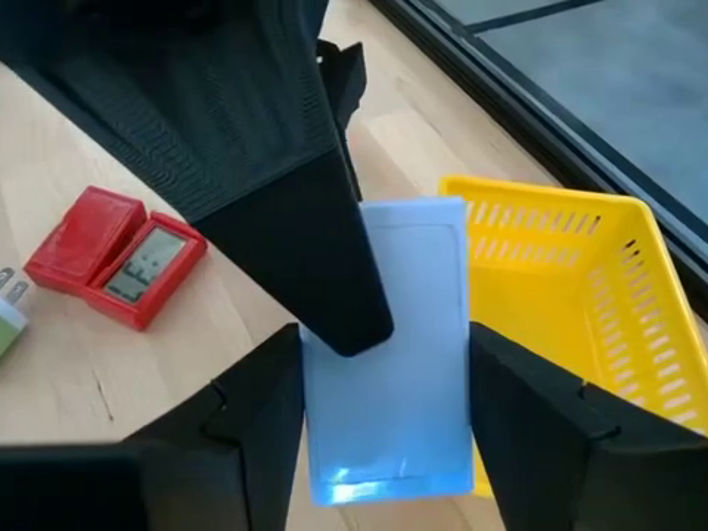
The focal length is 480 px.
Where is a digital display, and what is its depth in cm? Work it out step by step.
Pixel: (160, 248)
Endpoints: (117, 297), (172, 233)
Apparent size = √((172 − 117)² + (297 − 233)²) = 84 px
Physical size ≈ 4.5 cm
Depth = focal length × physical size / apparent size = 480 × 4.5 / 84 = 25.7 cm
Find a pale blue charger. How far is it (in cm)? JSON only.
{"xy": [385, 396], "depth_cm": 9.4}
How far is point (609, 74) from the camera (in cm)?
197.7
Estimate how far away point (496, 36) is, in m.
2.060
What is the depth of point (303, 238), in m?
0.084
